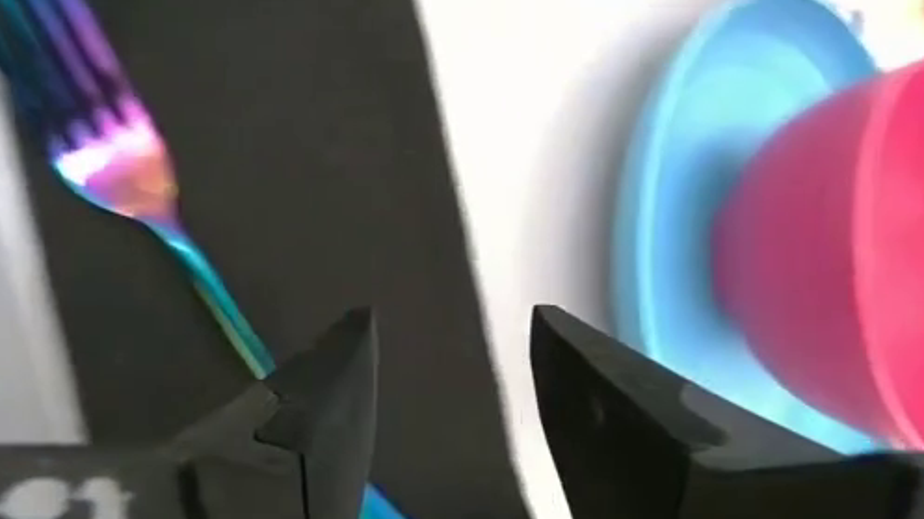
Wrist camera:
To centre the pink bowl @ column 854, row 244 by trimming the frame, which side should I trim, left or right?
left

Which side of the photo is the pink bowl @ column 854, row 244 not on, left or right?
left

